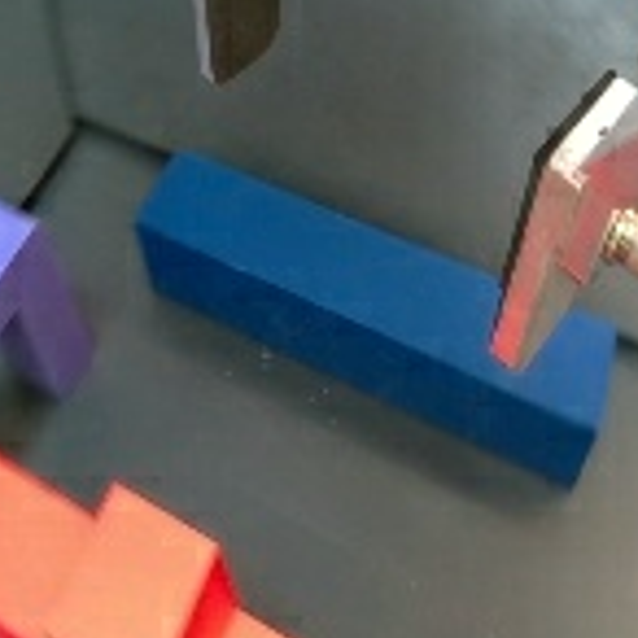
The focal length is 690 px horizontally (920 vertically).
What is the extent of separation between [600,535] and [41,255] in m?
0.232

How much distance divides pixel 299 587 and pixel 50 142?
0.224 metres

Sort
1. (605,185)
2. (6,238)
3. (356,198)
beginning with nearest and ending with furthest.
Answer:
(605,185) < (6,238) < (356,198)

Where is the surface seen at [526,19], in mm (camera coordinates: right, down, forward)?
(91, -98, 296)

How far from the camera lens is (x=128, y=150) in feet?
1.213

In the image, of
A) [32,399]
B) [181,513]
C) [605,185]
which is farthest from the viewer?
[32,399]

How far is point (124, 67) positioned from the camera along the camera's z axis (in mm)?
362

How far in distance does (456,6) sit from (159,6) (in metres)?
0.153

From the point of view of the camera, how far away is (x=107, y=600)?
0.158 meters

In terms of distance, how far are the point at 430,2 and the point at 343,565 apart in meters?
0.189

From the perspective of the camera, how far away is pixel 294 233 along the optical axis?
0.291 m

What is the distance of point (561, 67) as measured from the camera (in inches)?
11.54

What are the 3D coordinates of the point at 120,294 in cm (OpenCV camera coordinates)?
(-9.5, -0.9, 32.7)

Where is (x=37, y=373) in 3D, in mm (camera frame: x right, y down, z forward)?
(-120, 17, 291)

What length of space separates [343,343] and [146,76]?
0.163 metres

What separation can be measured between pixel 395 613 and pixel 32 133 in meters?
0.257

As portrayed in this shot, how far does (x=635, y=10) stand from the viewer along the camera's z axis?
28.2cm

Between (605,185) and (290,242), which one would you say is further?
(290,242)

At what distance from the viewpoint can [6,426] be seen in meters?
0.297

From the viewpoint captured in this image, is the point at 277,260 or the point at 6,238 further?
the point at 277,260

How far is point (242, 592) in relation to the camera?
0.260m

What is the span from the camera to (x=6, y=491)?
208 mm
